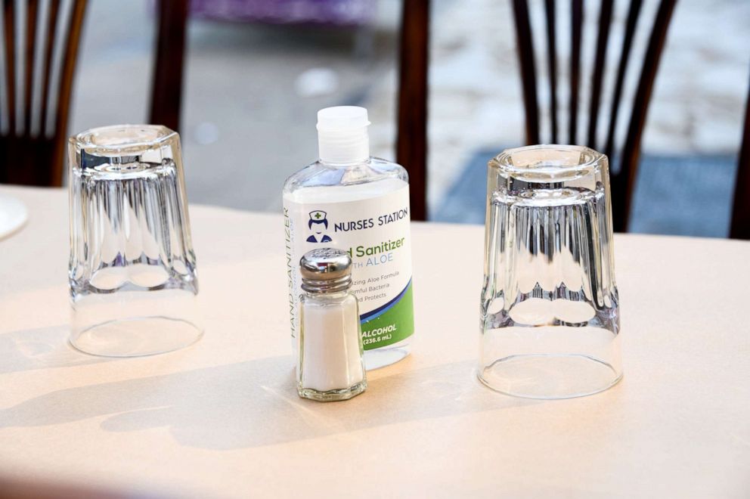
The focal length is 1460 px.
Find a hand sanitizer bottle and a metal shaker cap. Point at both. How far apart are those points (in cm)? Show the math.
Hand sanitizer bottle: at (356, 228), depth ≈ 86.1 cm
Metal shaker cap: at (326, 271), depth ≈ 83.3 cm
Offset in the image plane ≈ 3.0 cm
Depth offset = 86.1 - 83.3 = 2.8 cm
Distance = √(offset in the image plane² + depth offset²) = √(3.0² + 2.8²) = 4.1 cm
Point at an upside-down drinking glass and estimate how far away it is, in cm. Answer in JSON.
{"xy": [548, 274], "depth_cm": 87.2}
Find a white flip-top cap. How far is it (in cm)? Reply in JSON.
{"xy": [343, 134], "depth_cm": 86.7}
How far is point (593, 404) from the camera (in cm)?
84.4
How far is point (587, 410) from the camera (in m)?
0.837
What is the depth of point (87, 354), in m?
0.943
